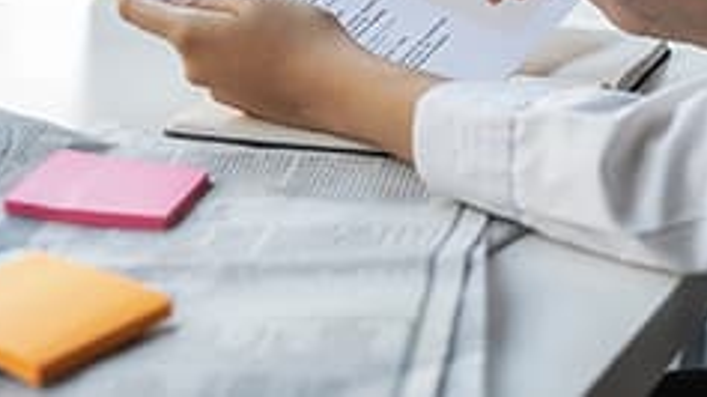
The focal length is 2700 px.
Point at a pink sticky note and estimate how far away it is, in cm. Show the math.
Location: (105, 192)
Opposite edges: (10, 192), (207, 189)
Apparent span = √((207 - 10)² + (192 - 189)²) = 197 px
True span ≈ 8.7 cm
Depth = focal length × true span / apparent span = 2700 × 8.7 / 197 = 119.2 cm
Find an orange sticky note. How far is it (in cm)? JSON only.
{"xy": [37, 314], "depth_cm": 107.1}
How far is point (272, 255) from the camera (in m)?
1.14
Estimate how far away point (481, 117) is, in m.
1.18
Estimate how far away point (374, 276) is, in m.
1.12
